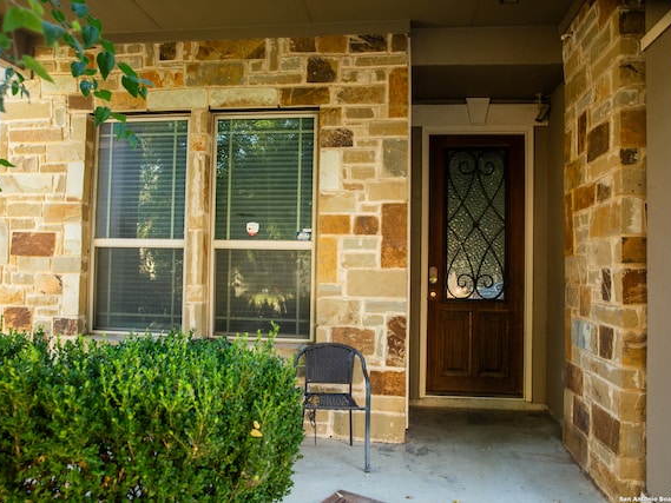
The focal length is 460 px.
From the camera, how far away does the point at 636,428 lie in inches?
87.6

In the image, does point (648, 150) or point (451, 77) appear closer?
point (648, 150)

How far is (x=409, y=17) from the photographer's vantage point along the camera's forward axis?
3.05 m

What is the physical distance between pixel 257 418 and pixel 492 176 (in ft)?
10.2

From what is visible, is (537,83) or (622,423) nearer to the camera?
(622,423)

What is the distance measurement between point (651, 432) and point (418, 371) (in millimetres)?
1935

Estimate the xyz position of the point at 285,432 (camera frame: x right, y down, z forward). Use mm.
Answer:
(-179, 660, 1685)

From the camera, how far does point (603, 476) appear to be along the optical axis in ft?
7.91

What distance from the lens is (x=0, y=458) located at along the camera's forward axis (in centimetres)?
141

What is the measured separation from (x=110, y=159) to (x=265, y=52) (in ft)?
4.69

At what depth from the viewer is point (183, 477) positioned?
140 cm

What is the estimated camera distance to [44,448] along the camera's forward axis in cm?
137

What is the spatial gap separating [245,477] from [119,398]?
1.55 feet

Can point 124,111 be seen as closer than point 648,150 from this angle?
No

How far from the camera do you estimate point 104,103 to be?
3.44 meters

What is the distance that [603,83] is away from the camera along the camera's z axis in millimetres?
2486

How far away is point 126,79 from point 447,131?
9.59 ft

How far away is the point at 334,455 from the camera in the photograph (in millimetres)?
2877

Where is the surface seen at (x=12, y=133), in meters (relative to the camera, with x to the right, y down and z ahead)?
(-2.43, -0.89, 3.52)

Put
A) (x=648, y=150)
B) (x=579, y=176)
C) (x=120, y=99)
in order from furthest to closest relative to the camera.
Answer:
1. (x=120, y=99)
2. (x=579, y=176)
3. (x=648, y=150)

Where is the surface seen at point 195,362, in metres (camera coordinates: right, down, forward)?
(-0.49, 0.38, 1.61)

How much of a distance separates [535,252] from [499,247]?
0.95 feet

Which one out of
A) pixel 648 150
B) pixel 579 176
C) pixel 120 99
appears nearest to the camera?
pixel 648 150
